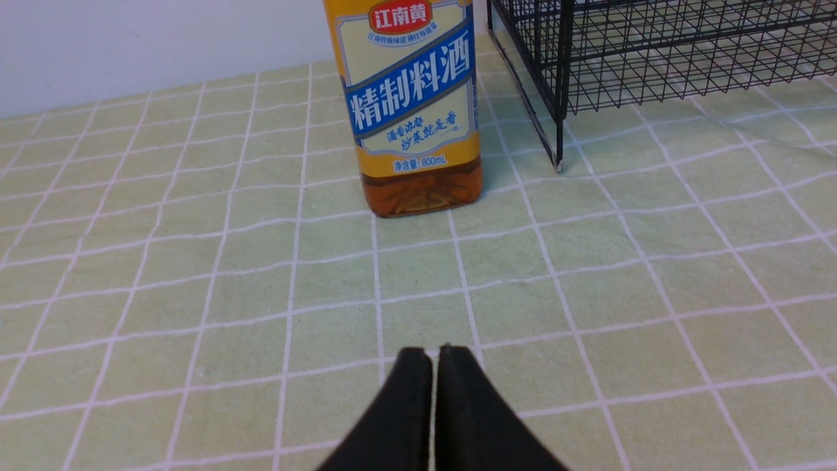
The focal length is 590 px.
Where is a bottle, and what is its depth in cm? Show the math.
Pixel: (402, 40)
Edge pixels: (347, 109), (476, 102)
Size in pixels = √((476 - 347)² + (109 - 102)²) = 129 px
Actual size ≈ 7.1 cm
Depth = focal length · actual size / size in pixels = 590 · 7.1 / 129 = 32.5 cm
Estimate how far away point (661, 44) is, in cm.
42.5
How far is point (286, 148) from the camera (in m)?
0.443
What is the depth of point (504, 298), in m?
0.308
